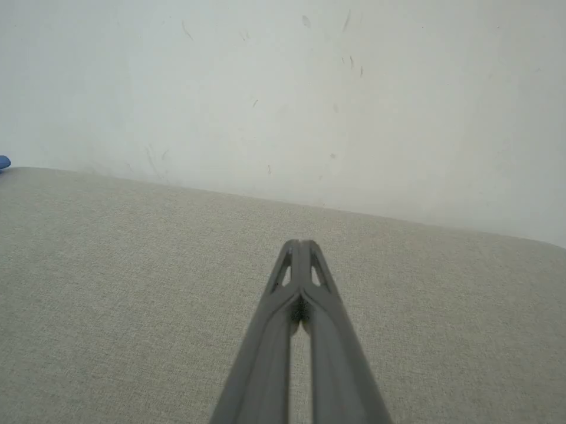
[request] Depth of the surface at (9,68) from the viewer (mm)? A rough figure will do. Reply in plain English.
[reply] The depth is 591 mm.
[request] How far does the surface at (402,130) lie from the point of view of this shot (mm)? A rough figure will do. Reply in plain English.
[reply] I'd estimate 494 mm.
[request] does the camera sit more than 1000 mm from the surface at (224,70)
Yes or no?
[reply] No.
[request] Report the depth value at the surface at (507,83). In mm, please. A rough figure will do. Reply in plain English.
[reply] Depth: 420 mm.
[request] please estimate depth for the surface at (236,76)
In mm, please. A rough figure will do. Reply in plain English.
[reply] Close to 509 mm.
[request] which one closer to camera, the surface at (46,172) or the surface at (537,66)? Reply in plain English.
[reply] That's the surface at (537,66).
